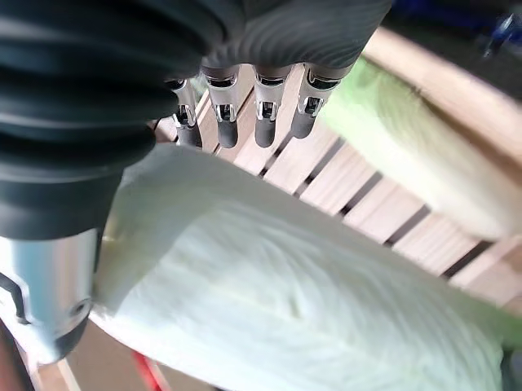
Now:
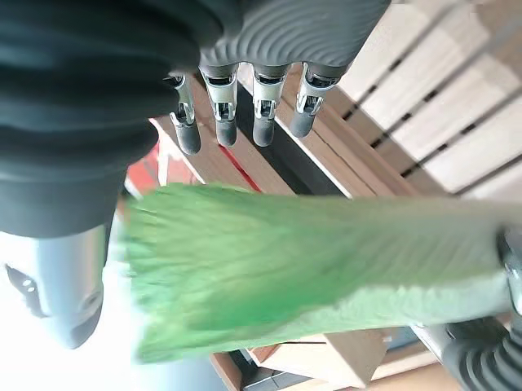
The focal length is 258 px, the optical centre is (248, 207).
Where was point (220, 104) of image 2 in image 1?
on the gripper
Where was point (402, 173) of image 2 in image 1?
hidden
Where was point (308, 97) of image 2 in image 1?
on the gripper
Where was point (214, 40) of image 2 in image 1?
on the gripper
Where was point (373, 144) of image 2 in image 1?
hidden
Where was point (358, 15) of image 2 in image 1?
on the gripper
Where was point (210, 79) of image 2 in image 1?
on the gripper
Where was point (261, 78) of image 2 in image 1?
on the gripper
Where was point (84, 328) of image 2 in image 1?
on the gripper
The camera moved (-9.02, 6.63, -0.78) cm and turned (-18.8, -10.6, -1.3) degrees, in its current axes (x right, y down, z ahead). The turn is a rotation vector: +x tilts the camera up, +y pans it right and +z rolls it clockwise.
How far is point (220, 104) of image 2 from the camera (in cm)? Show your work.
Match in image 1: it moves with the camera, so can't triangulate
Estimated depth ≈ 14.0 cm
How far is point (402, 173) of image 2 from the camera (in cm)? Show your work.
Match in image 1: hidden, so can't triangulate
Estimated depth ≈ 50.9 cm
